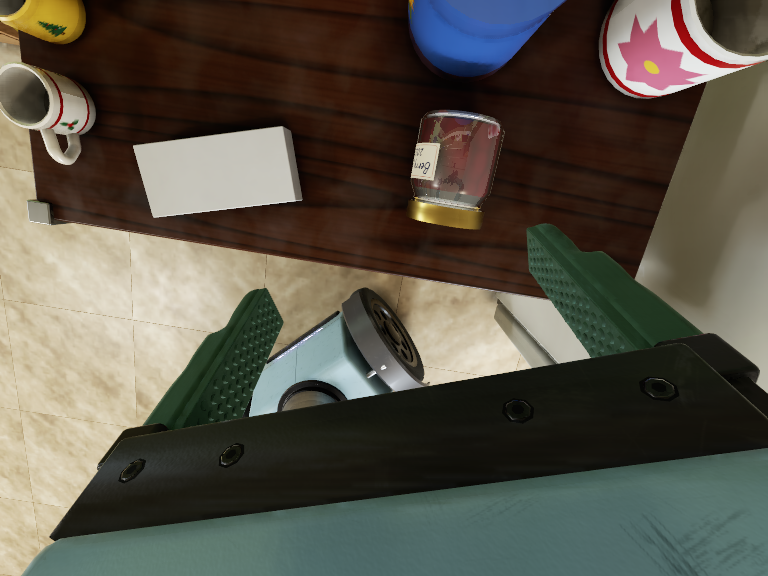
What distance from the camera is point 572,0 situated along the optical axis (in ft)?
1.064

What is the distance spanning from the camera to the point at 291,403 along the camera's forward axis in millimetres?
861

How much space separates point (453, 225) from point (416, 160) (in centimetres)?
6.9

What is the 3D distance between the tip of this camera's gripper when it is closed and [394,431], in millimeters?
98

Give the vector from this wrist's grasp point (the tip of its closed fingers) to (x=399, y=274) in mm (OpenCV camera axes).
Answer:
(13, -11, 247)

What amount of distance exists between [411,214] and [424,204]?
0.061ft

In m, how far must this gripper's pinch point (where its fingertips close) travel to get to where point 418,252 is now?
0.244

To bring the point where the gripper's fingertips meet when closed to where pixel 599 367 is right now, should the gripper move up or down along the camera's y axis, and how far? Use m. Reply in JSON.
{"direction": "down", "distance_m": 0.017}

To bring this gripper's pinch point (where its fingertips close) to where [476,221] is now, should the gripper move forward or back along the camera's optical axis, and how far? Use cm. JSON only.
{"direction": "forward", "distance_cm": 16.7}

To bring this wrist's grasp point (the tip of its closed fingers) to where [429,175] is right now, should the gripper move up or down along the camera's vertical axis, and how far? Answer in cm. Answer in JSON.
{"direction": "up", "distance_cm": 9.4}

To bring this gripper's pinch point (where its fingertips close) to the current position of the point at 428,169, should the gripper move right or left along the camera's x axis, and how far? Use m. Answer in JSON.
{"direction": "right", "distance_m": 0.034}

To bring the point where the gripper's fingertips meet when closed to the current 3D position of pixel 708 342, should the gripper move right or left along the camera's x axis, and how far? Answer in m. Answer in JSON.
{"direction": "right", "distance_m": 0.060}

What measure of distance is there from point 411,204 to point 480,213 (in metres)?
0.064

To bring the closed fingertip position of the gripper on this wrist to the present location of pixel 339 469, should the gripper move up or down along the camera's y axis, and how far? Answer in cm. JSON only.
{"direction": "down", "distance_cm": 3.3}

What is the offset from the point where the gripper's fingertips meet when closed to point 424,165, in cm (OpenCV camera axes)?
(3.1, -10.3, 15.7)

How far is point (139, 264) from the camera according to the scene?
1.224 m

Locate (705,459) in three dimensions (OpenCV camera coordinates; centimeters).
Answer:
(4.0, 2.1, 4.4)

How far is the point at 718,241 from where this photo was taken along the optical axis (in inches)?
16.37

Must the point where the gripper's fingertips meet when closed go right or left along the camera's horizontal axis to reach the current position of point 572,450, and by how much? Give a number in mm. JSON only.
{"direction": "right", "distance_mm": 21}

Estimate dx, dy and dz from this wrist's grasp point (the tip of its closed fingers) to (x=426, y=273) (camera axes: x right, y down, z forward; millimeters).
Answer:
(43, -12, 246)
